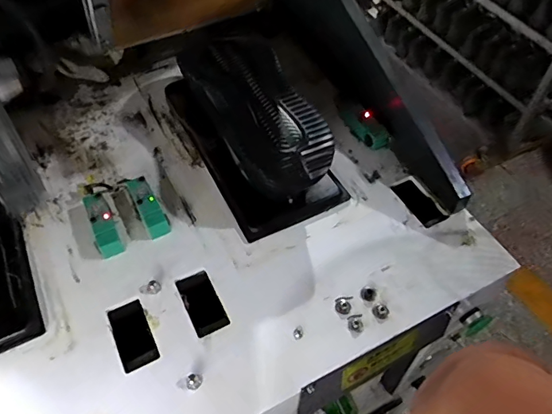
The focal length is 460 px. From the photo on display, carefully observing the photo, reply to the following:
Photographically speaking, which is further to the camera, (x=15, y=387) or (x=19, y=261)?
(x=19, y=261)

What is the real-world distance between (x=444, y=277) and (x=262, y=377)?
24.1 cm

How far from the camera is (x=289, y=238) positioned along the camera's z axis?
0.56 meters

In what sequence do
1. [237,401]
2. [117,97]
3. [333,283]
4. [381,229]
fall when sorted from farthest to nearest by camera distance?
[117,97]
[381,229]
[333,283]
[237,401]

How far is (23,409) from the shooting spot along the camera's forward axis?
0.45 meters

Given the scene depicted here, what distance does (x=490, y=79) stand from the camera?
1.83 m

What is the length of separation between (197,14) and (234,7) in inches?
2.27

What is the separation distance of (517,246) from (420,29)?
1.04 metres

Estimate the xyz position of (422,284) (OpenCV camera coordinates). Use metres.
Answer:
(0.172, 0.091, 0.534)

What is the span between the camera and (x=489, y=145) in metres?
2.13

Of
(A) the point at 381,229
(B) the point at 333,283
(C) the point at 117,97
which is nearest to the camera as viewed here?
(B) the point at 333,283

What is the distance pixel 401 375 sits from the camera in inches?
33.07

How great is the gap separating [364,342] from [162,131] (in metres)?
0.42

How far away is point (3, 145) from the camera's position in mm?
301

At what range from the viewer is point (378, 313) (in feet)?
1.67

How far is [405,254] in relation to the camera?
555 mm

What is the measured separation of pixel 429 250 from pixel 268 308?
211 mm

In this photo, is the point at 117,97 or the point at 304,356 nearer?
the point at 304,356

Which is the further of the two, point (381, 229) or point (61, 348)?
point (381, 229)

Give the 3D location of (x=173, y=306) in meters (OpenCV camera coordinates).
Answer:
(-0.115, 0.112, 0.514)

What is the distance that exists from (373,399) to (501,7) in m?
1.58

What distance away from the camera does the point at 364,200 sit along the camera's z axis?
0.60 meters

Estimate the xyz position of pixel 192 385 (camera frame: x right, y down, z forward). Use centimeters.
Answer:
(-8.4, 17.9, 45.8)
